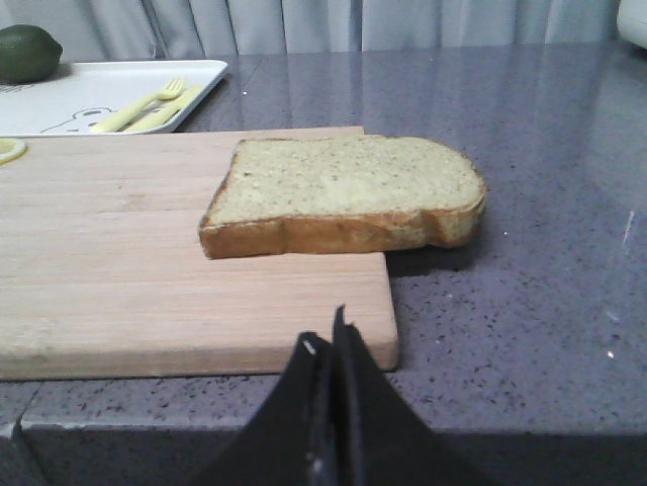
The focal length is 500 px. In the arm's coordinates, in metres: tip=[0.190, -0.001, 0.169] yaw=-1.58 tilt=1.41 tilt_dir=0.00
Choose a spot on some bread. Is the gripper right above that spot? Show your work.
Bread: pixel (344, 192)
Where the gripper would land: below the picture
Error right in the picture ≈ 0.007 m
Error up in the picture ≈ 0.148 m
Picture right, in the arm's axes = (cos(yaw), sin(yaw)) = (cos(-1.58), sin(-1.58)) = (-0.009, -1.000)
Picture up, in the arm's axes = (-sin(yaw), cos(yaw)) = (1.000, -0.009)
Move = error right × picture right + error up × picture up = 0.007 × (-0.009, -1.000) + 0.148 × (1.000, -0.009) = (0.148, -0.008) m
Target = tip + move = (0.190, -0.001) + (0.148, -0.008) = (0.338, -0.009) m
Length of the move = √(0.148² + (-0.008)²) = 0.148 m
Lined up (within 0.02 m)? 0.148 ≥ 0.02, so no
